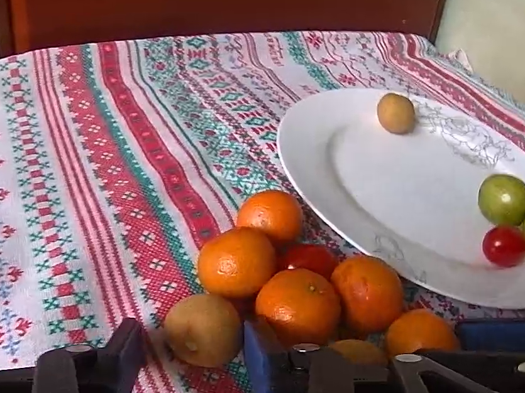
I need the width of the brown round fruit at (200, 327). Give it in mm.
about 26 millimeters
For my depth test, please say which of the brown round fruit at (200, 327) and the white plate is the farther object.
the white plate
